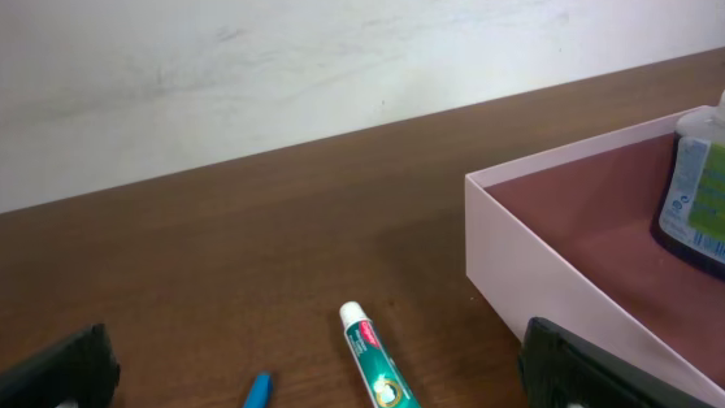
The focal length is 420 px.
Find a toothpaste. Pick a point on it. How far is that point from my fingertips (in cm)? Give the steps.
Where the fingertips would meet: at (316, 344), depth ≈ 9.5 cm
Toothpaste: at (385, 373), depth ≈ 25.2 cm
Forward = object depth - fingertip depth = 25.2 - 9.5 = 15.7 cm
Right of the fingertips ≈ 3.9 cm
Down from the fingertips ≈ 7.3 cm
Straight-line distance = sqrt(forward^2 + right^2 + down^2) = sqrt(15.7^2 + 3.9^2 + 7.3^2) = 17.7 cm
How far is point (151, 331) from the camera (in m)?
0.346
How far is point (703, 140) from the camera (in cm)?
26.4
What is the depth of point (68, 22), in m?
0.497
